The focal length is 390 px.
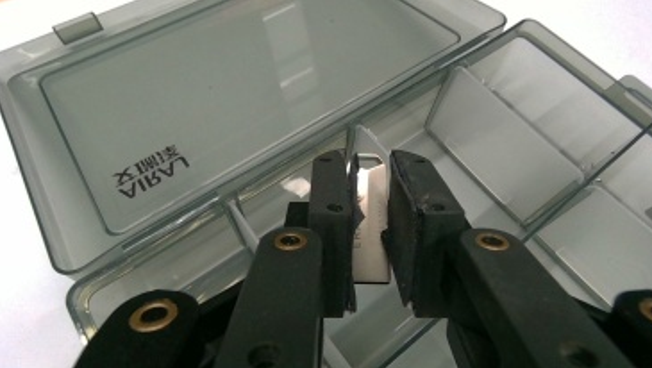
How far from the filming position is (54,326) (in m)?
0.137

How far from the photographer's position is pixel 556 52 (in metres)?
0.154

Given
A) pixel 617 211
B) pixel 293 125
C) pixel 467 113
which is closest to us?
pixel 617 211

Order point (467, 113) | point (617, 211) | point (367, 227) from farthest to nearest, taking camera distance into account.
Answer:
1. point (467, 113)
2. point (617, 211)
3. point (367, 227)

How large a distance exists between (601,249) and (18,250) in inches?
8.40

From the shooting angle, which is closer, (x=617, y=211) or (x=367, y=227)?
(x=367, y=227)

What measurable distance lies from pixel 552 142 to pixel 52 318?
218 mm

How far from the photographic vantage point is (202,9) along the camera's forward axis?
0.680 ft

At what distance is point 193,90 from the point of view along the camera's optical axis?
18.3 cm

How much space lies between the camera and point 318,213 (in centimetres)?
7.8

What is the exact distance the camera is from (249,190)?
0.401 ft

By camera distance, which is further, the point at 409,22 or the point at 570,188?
the point at 409,22

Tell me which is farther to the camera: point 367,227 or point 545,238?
point 545,238

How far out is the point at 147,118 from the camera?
17.3 cm

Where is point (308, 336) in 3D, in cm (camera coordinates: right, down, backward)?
(-0.2, 2.0, -5.1)

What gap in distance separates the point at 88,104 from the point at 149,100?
0.084 feet

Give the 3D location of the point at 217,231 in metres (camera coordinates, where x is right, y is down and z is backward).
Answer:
(-0.042, 0.018, -0.151)

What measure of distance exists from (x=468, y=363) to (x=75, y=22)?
0.727ft

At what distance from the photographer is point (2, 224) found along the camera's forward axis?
6.06 inches

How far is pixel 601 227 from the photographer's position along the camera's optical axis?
0.421ft

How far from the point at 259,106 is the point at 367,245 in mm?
107

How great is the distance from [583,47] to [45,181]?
0.890 ft

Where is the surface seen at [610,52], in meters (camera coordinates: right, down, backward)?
(0.162, -0.075, -0.212)
